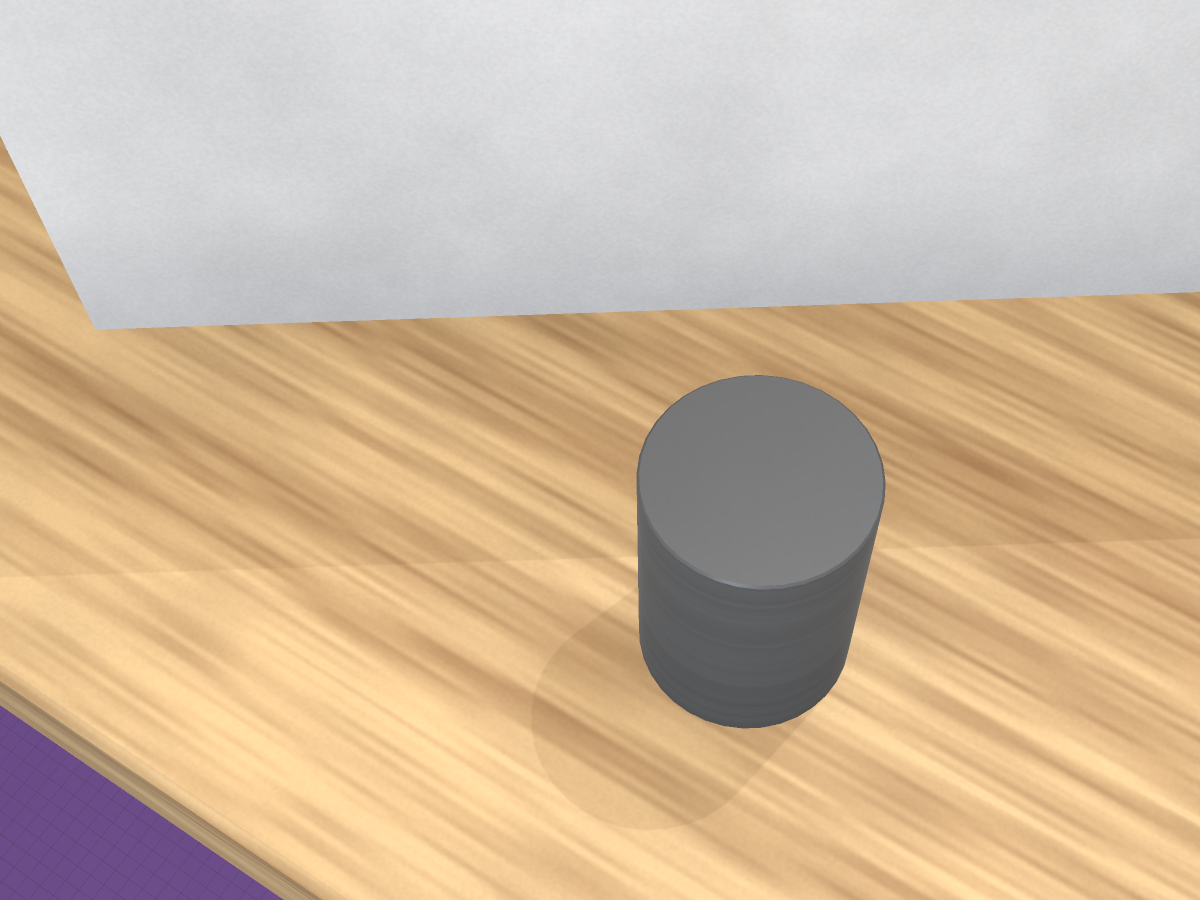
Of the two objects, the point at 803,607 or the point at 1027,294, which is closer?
the point at 803,607

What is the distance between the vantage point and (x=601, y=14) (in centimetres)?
25.3

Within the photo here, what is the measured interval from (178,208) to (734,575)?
124 millimetres

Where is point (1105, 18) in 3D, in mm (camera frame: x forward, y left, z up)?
(256, -78, 66)

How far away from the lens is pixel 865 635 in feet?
0.92

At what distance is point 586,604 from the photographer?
0.938 feet

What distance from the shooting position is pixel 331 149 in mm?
277

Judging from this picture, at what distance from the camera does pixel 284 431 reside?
1.004 feet

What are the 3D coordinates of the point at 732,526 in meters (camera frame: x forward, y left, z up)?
(0.235, -0.019, -0.011)

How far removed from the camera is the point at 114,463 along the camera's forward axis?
0.30 meters

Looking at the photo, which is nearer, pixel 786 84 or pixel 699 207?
pixel 786 84

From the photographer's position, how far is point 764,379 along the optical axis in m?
0.25

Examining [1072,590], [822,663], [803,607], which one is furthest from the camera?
[1072,590]

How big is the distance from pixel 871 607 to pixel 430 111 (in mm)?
111

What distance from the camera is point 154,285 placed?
30.8 centimetres

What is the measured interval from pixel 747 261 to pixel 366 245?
0.07 metres

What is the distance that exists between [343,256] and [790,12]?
0.312 feet

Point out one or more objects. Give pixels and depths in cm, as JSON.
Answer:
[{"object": "cylinder", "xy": [753, 546], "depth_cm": 23.3}]
